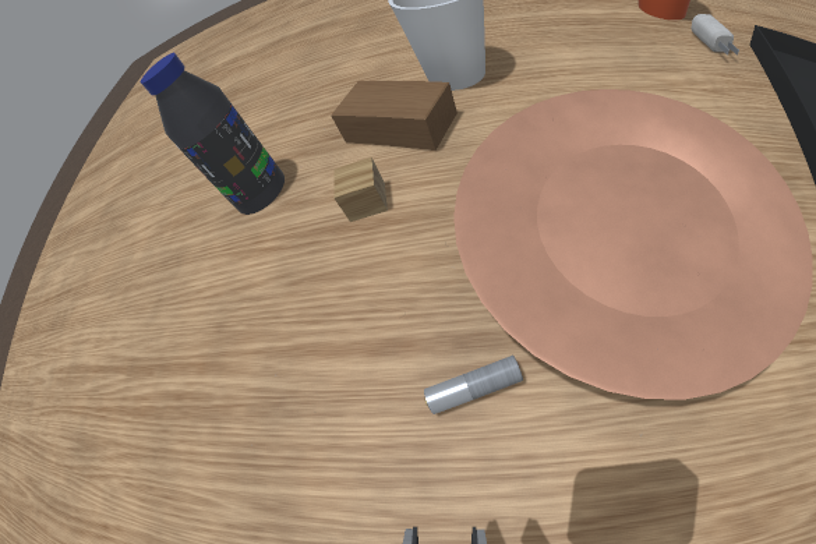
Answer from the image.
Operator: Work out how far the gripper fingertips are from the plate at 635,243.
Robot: 7.7 inches
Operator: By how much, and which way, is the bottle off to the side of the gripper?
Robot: Left by 6.3 inches
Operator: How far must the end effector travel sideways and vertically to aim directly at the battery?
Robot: Right by 0.6 inches / up by 0.1 inches
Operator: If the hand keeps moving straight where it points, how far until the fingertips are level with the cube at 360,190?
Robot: 7.3 inches
